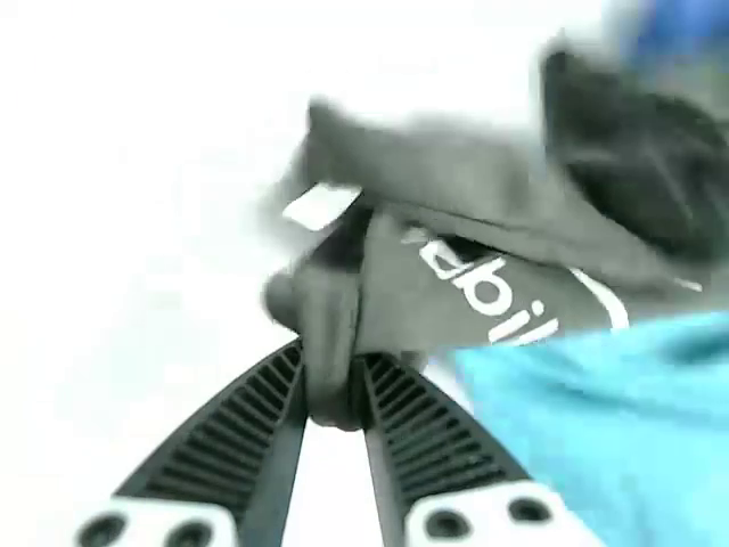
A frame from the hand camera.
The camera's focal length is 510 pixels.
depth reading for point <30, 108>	10.4 in
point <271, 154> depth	10.2 in
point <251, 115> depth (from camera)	10.3 in
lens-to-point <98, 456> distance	10.4 in
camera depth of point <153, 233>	10.4 in
